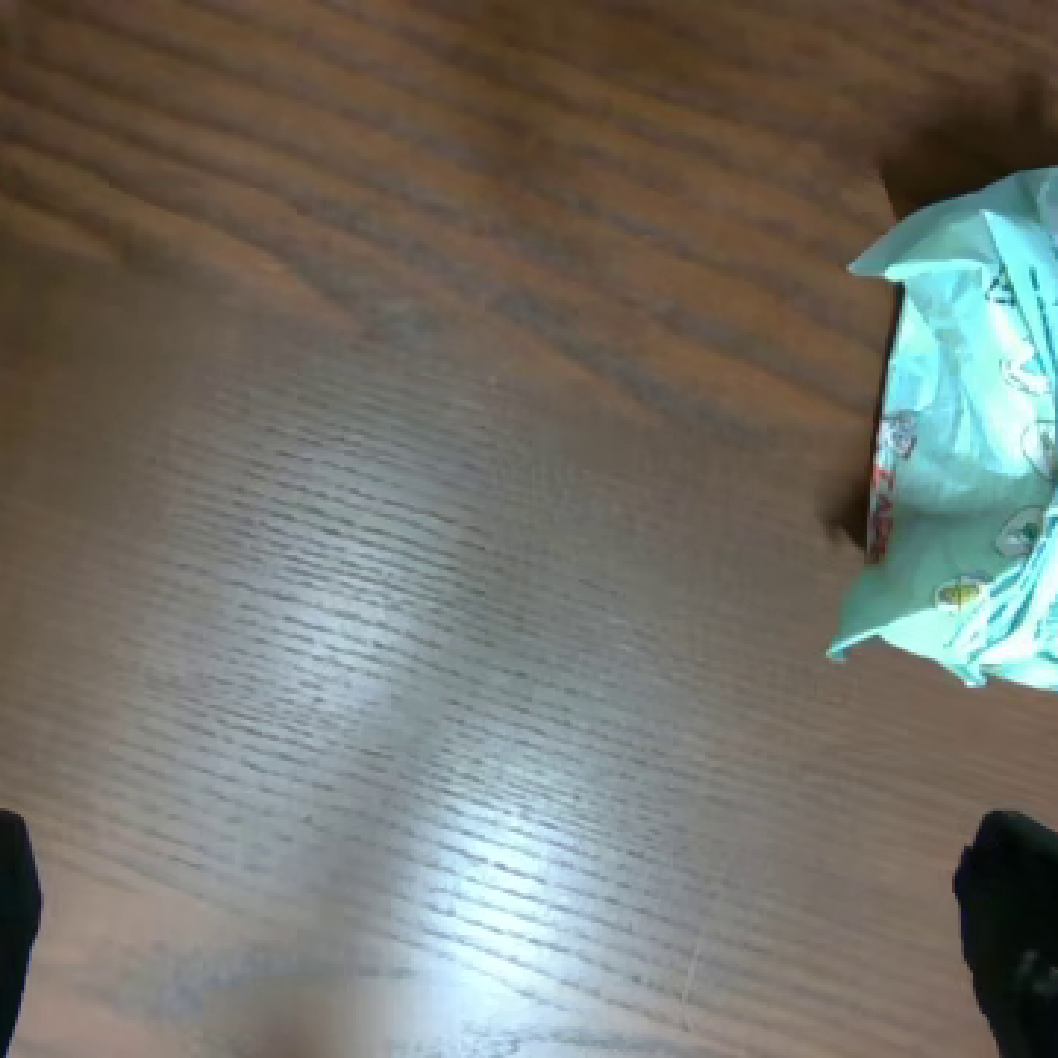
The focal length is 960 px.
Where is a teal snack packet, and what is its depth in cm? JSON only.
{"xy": [1044, 265], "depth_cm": 18.2}
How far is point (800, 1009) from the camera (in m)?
0.285
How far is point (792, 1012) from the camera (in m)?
0.285
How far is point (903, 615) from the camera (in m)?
0.209
